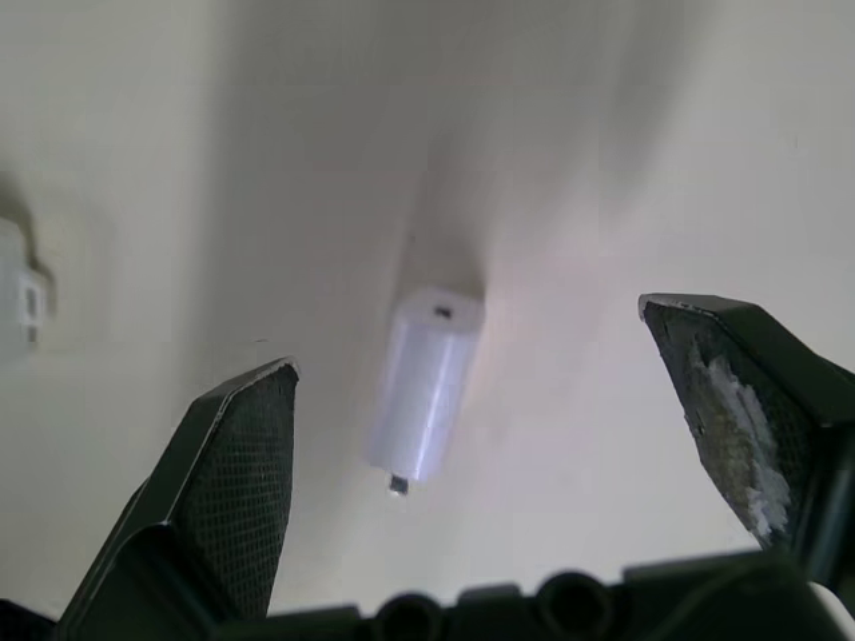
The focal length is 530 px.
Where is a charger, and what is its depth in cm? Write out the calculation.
Location: (430, 386)
Edges: (394, 491), (445, 288)
Size in pixels = √((445 - 394)² + (491 - 288)²) = 209 px
Actual size ≈ 6.3 cm
Depth = focal length × actual size / size in pixels = 530 × 6.3 / 209 = 16.0 cm
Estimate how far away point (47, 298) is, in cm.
17.8
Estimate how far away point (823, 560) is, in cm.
6.3
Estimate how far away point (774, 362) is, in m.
0.07
